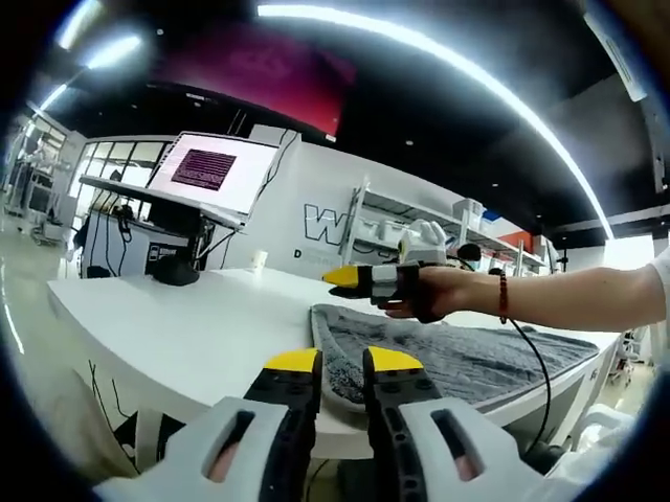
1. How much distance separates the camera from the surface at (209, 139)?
The camera is 495 mm from the surface at (209, 139).
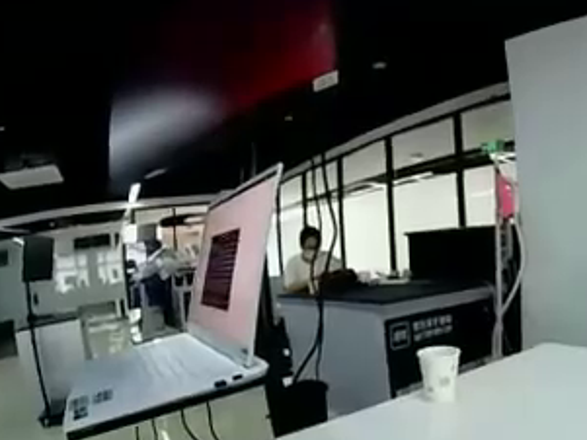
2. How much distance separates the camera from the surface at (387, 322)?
The camera is 2085 mm from the surface at (387, 322).
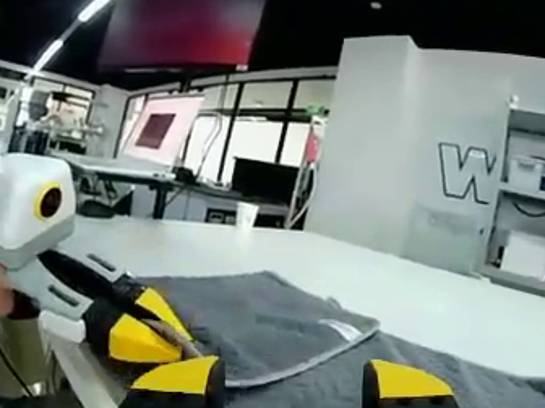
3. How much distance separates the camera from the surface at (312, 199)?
The camera is 3127 mm from the surface at (312, 199).
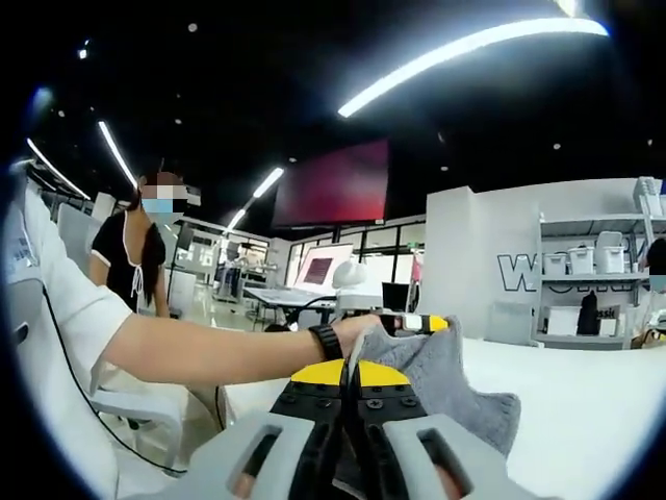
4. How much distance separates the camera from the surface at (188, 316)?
The camera is 2924 mm from the surface at (188, 316).
